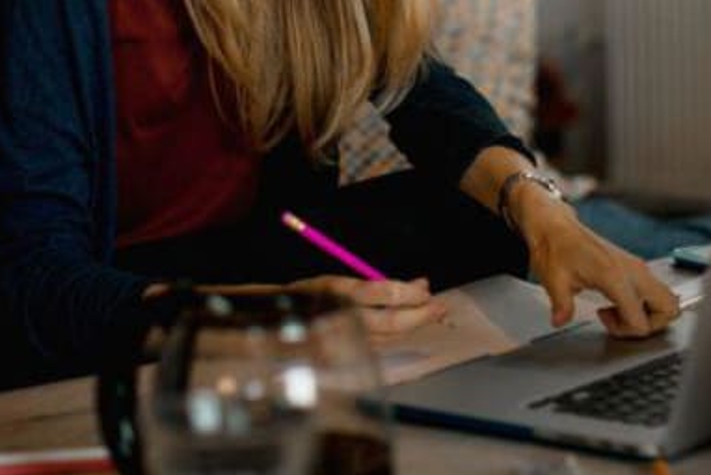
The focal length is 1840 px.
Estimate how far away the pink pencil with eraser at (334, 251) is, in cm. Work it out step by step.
Edge pixels: (281, 215), (381, 281)
True size ~ 7.8 cm
Apparent size = sqrt((381 - 281)**2 + (281 - 215)**2) = 120 px
Distance = focal length * true size / apparent size = 1840 * 7.8 / 120 = 119.6 cm
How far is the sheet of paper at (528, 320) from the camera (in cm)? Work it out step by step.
Edge pixels: (381, 356), (701, 277)
True size ~ 23.3 cm
Apparent size = sqrt((701 - 381)**2 + (356 - 277)**2) = 330 px
Distance = focal length * true size / apparent size = 1840 * 23.3 / 330 = 129.9 cm
